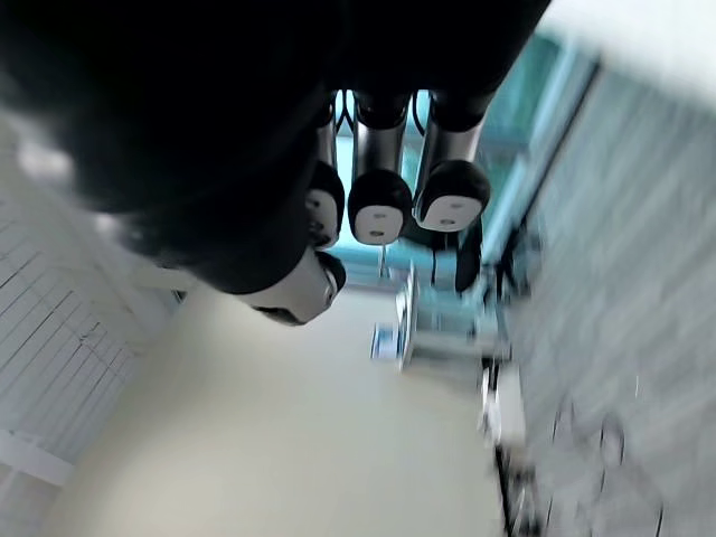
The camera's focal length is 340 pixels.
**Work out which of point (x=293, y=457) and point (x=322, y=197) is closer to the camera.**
point (x=322, y=197)

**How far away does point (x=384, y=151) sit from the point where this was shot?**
5.0 in

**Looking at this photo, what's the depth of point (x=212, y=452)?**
69.0 in

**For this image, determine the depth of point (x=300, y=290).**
3.7 in

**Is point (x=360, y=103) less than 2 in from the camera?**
no

